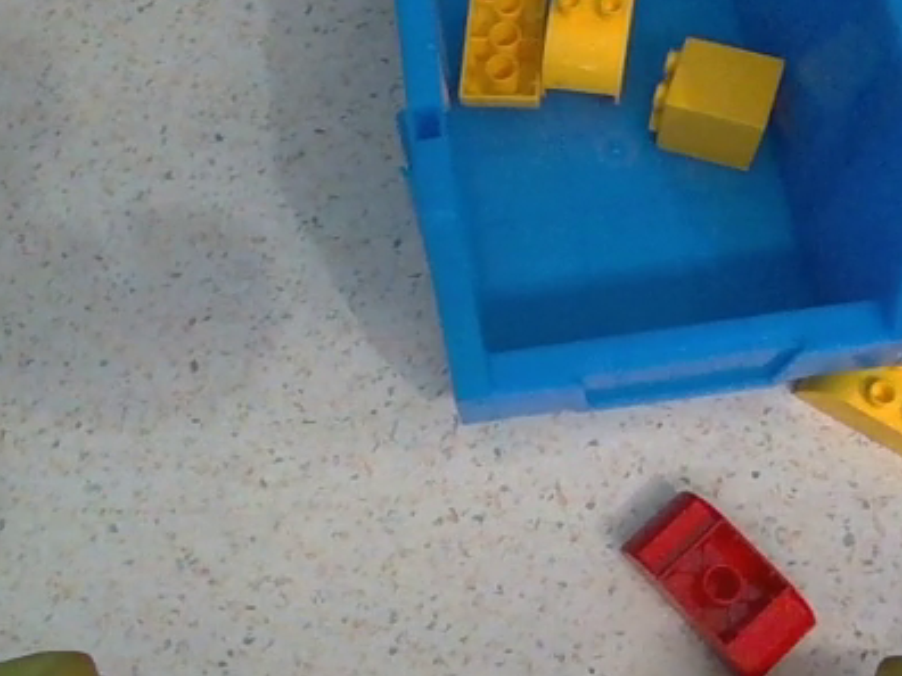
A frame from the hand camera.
the red lego at (736, 602) grip opening: 0.033m
the yellow lego at (586, 44) depth value: 0.340m
the red lego at (736, 602) length: 0.061m
the red lego at (736, 602) z-depth: 0.296m
